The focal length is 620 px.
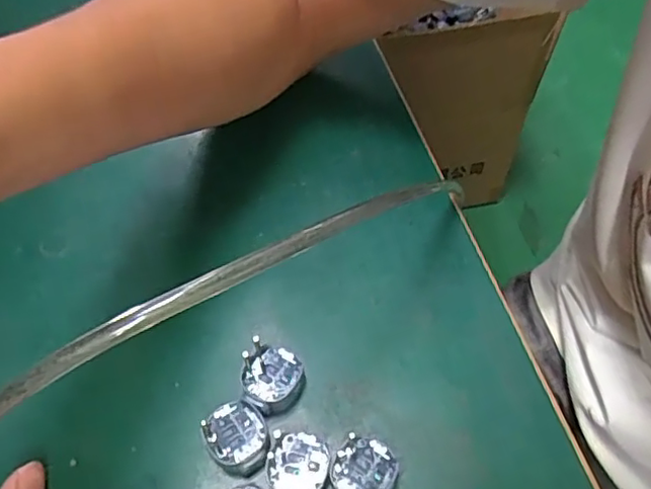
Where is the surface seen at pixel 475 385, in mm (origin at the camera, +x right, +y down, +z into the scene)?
(66, 62, 272)

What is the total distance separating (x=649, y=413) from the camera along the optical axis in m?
0.40

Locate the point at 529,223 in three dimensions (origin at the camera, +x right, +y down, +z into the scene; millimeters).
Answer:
(414, -43, 1254)

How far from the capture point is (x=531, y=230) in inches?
49.15

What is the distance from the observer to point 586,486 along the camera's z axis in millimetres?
249

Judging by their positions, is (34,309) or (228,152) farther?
(228,152)

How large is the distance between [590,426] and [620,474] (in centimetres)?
3.4

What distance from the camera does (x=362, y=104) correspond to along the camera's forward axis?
366 millimetres

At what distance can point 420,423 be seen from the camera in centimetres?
26.4

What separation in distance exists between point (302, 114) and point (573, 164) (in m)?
1.07

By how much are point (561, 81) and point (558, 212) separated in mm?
306

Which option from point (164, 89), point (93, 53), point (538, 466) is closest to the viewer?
point (93, 53)

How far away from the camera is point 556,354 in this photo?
45.0 centimetres

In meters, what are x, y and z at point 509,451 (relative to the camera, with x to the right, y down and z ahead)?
(0.078, 0.087, 0.259)

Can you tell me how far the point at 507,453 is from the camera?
0.26 metres

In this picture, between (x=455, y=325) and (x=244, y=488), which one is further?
(x=455, y=325)

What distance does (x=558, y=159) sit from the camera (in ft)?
4.22

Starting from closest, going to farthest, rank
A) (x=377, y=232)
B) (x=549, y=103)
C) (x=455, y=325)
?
(x=455, y=325)
(x=377, y=232)
(x=549, y=103)

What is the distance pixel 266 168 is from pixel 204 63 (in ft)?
0.33

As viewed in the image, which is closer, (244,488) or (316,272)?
(244,488)

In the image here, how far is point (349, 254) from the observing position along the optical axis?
12.18 inches

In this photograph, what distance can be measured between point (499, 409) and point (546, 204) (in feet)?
3.53
